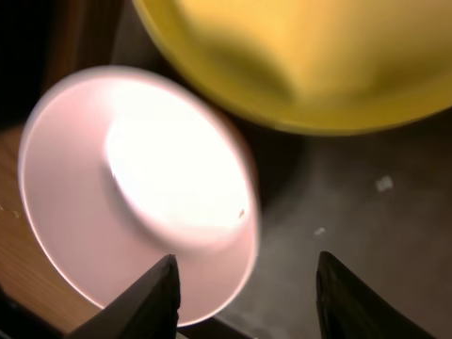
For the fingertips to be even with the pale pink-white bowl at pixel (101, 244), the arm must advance sixty-nine millimetres.
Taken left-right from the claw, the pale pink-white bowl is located eighty-two millimetres to the left.
